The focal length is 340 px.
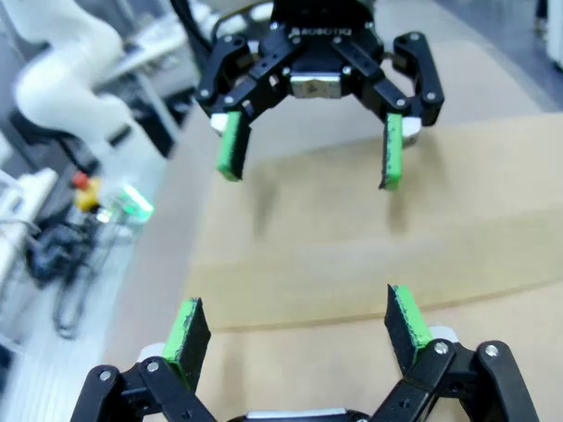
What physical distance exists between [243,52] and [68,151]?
2800 mm

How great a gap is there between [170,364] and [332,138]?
0.399m

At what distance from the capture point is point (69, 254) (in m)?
0.671

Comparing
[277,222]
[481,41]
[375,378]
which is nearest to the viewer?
[375,378]

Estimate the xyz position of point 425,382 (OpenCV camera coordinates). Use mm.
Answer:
(38, 45, 76)

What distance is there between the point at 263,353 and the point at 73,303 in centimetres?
60.7

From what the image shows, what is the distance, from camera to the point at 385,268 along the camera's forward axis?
0.605ft

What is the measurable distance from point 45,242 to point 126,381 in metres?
0.809

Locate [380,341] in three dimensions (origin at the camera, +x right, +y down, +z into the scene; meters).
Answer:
(0.050, 0.067, 0.158)

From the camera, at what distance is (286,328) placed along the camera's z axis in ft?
0.588

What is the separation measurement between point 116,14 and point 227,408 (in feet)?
15.760

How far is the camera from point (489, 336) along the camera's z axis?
137 mm

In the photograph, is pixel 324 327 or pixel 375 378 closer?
pixel 375 378

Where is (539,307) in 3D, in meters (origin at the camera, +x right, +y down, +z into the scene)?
(0.136, 0.050, 0.135)

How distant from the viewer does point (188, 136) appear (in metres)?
0.577

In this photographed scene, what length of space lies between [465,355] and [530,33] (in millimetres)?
3488

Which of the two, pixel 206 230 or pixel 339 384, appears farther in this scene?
pixel 206 230

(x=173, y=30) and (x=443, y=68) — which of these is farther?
(x=173, y=30)

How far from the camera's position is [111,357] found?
1.049 feet

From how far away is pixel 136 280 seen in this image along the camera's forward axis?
387mm

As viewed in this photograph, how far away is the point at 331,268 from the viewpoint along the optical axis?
196mm

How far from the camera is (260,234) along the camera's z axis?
0.230 meters

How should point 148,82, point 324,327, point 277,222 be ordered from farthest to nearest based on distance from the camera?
1. point 148,82
2. point 277,222
3. point 324,327
